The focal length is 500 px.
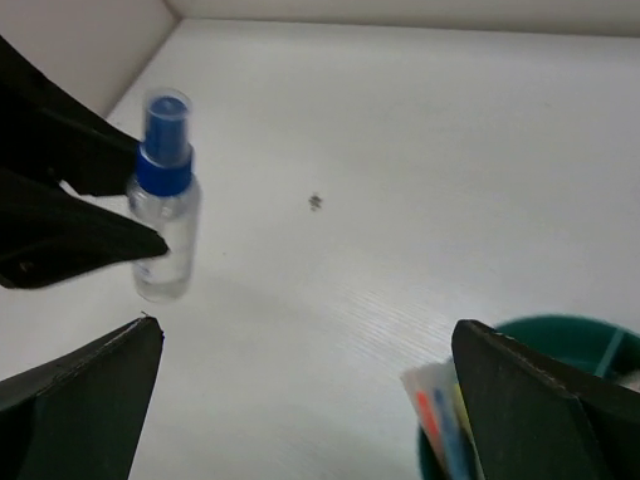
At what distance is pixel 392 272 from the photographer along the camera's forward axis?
45.1 centimetres

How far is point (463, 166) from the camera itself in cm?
47.9

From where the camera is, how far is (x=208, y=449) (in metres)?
0.432

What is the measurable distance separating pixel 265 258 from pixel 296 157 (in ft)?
0.438

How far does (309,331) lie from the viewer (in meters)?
0.453

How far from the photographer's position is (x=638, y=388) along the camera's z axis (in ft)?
0.838

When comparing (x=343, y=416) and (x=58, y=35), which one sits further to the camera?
(x=58, y=35)

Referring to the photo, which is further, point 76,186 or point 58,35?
point 58,35

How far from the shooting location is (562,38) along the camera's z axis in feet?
1.668

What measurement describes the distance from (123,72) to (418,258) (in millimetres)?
644

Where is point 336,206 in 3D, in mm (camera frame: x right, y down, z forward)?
(17, -34, 517)

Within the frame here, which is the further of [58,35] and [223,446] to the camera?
[58,35]

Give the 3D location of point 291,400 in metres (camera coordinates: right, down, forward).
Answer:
(-0.025, 0.139, 0.424)

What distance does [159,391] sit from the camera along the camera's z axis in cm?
48.7

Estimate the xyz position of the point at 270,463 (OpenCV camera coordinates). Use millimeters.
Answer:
(-41, 186, 402)

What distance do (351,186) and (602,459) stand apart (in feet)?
1.507

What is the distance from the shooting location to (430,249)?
0.447 m

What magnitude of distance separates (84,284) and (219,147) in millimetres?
248

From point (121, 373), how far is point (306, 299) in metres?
0.359

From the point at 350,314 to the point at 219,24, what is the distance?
0.593 meters

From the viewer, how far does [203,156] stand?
0.656m

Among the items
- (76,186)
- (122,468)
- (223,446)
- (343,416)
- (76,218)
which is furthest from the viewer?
(223,446)

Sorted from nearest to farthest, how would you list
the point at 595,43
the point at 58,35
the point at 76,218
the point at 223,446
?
the point at 76,218
the point at 223,446
the point at 595,43
the point at 58,35
